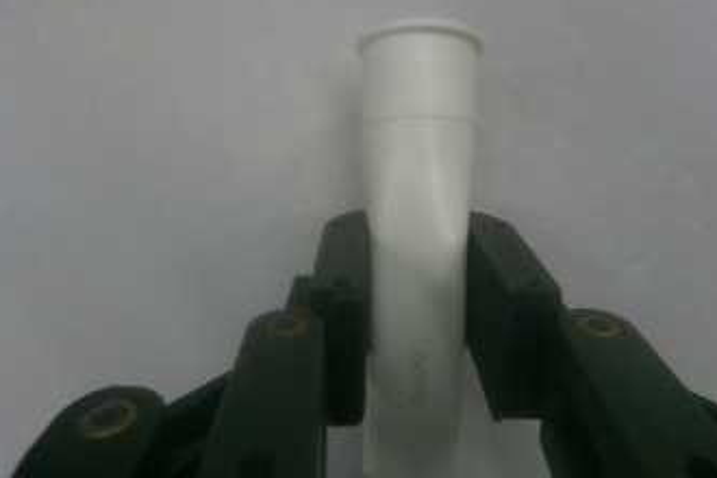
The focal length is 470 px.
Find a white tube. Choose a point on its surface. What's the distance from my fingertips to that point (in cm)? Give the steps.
Where the fingertips would meet: pixel (408, 244), depth ≈ 11.2 cm
White tube: pixel (418, 174), depth ≈ 7.7 cm
Forward = object depth - fingertip depth = 7.7 - 11.2 = -3.5 cm
Right of the fingertips ≈ -0.1 cm
Down from the fingertips ≈ -1.3 cm
Distance = √(forward² + right² + down²) = √((-3.5)² + (-0.1)² + (-1.3)²) = 3.7 cm
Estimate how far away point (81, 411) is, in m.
0.06
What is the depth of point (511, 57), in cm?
12.2
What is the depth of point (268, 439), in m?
0.05
